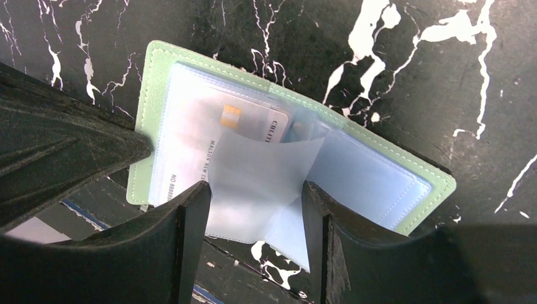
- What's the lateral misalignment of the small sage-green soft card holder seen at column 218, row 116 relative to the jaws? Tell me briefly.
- Close to 18 mm left.
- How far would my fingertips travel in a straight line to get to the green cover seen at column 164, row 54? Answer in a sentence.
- Distance is 79 mm.
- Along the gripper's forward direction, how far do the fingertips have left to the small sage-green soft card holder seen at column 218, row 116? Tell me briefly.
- Roughly 24 mm.
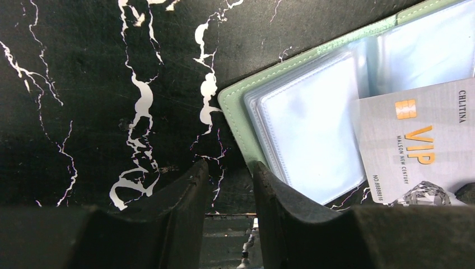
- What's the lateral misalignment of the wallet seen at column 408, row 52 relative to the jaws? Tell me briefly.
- Close to 93 mm right.
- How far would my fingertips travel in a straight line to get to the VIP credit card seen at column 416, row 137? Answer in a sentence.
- Distance is 106 mm.
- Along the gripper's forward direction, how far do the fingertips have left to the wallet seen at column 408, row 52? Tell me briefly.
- Roughly 31 mm.
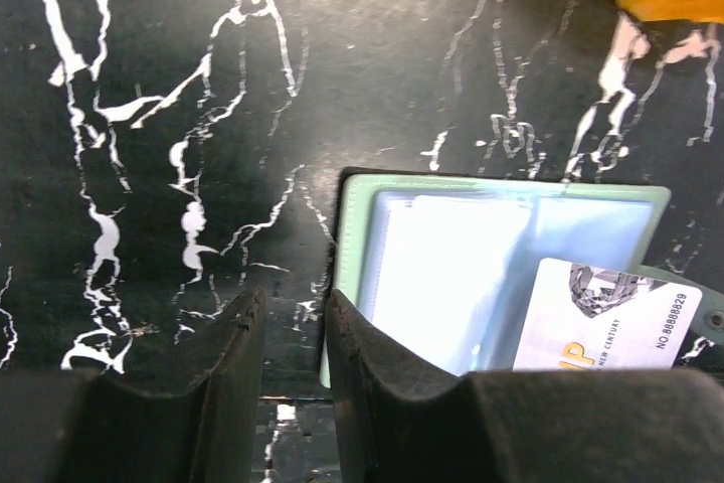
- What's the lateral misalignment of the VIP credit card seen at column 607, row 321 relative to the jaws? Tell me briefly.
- Close to 129 mm right.
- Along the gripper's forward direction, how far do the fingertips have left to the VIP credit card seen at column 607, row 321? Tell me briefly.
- Roughly 7 mm.
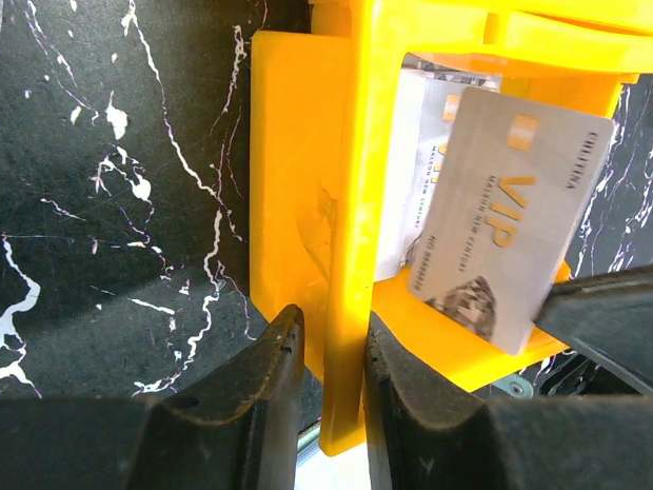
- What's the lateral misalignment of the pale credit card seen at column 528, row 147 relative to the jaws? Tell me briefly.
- Close to 70 mm right.
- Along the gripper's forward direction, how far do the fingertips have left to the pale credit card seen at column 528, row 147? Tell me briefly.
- Roughly 51 mm.
